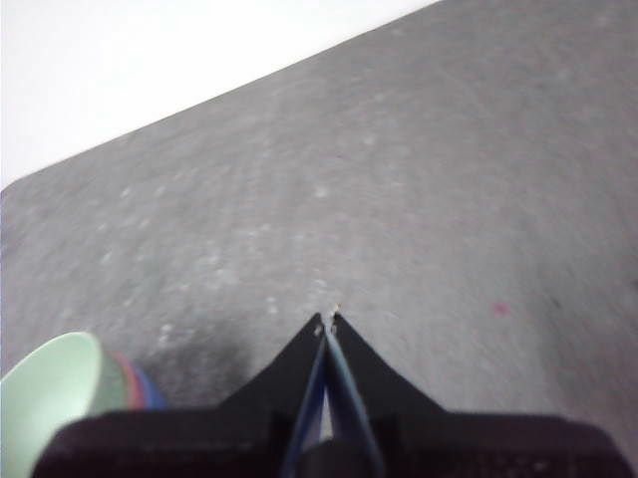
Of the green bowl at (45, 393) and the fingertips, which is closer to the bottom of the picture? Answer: The green bowl at (45, 393).
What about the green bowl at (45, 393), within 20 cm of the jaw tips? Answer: No.
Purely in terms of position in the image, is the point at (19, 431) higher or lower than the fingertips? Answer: Lower.
